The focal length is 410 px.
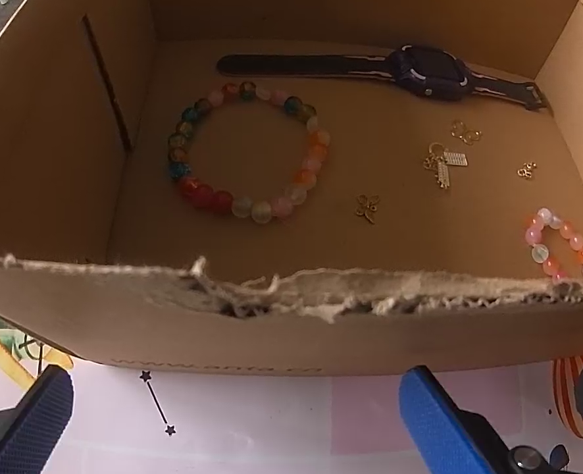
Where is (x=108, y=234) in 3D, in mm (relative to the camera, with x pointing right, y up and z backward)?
(-83, 2, -170)

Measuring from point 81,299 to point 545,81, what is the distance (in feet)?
1.097

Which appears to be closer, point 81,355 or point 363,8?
point 81,355

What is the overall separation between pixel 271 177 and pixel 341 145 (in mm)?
43

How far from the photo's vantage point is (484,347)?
104 mm

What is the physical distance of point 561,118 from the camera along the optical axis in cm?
24.3

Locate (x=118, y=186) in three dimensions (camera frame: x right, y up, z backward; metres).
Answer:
(-0.082, 0.025, -0.180)

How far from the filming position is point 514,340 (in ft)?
0.320

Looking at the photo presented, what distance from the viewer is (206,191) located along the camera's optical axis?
0.589ft

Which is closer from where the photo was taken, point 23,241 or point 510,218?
point 23,241

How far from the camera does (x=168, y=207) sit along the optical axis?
182 millimetres

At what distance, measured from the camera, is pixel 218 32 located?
238 mm

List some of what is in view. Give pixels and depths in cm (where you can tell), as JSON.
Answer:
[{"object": "large multicolour bead bracelet", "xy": [247, 150]}, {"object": "dark smartwatch", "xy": [425, 71], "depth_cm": 22.8}, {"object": "cardboard box", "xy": [218, 324], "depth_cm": 7.4}]

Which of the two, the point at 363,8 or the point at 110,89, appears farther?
the point at 363,8

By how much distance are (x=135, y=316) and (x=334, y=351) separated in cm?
5.1

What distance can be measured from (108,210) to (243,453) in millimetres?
120

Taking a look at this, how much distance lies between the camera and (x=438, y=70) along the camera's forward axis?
230 millimetres

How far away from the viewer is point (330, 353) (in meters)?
0.102
